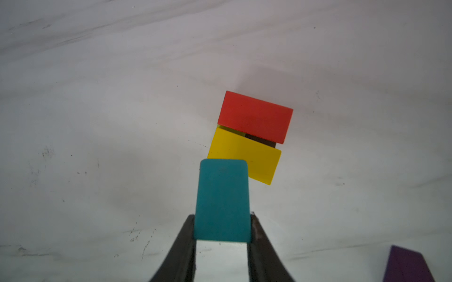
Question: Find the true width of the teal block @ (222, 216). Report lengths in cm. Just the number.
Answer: 2.7

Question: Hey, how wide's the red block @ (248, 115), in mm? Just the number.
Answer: 29

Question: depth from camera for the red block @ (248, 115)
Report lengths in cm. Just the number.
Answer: 13.9

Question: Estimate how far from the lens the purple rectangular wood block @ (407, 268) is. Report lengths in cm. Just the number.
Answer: 16.0

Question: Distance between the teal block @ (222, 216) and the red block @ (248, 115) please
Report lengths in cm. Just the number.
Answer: 8.4

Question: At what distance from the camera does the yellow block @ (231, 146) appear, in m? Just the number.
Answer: 0.142

